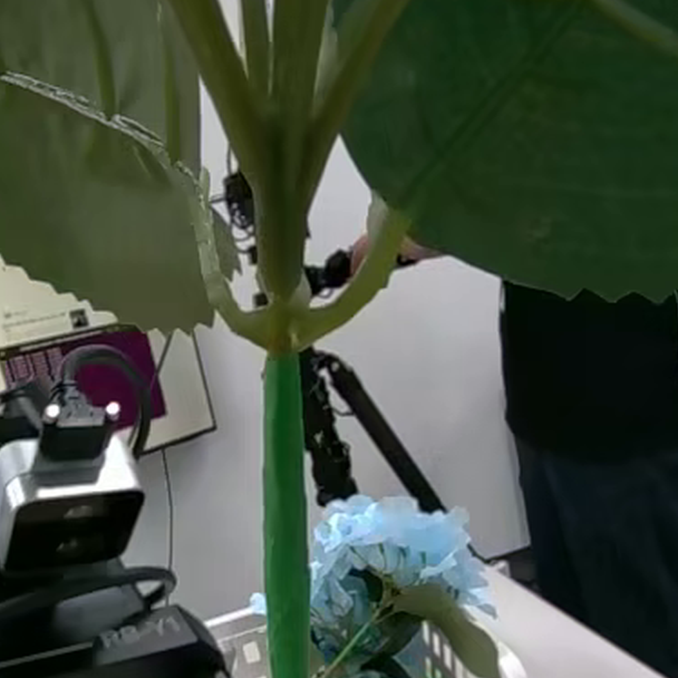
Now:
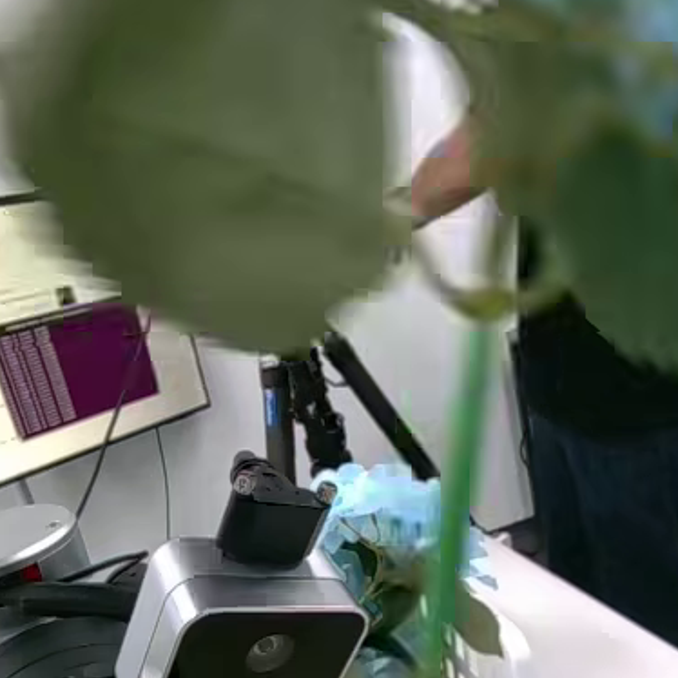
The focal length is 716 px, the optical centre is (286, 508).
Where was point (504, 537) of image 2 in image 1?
[502, 566]
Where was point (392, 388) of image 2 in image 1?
[394, 416]
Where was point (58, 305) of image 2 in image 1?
[72, 327]
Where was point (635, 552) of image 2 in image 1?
[629, 584]
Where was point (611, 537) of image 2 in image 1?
[606, 569]
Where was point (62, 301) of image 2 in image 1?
[76, 324]
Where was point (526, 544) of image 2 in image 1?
[524, 573]
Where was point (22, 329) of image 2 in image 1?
[36, 349]
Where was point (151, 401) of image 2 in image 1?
[158, 422]
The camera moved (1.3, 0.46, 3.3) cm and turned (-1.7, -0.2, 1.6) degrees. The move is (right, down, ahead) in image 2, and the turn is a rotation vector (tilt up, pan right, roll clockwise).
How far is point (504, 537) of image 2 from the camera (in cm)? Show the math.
In image 1: (502, 566)
Lens distortion: small
Without the rotation = (502, 566) rotated by (1.7, 0.2, -1.6) degrees = (506, 539)
Parallax in x = 506 - 504 = 2 px, too small to triangulate
Estimated depth ≈ 247.9 cm
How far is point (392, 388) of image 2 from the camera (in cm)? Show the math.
In image 1: (394, 416)
Lens distortion: small
Without the rotation = (394, 416) rotated by (1.7, 0.2, -1.6) degrees = (394, 391)
Parallax in y = 391 - 388 = 3 px, too small to triangulate
Estimated depth ≈ 235.1 cm
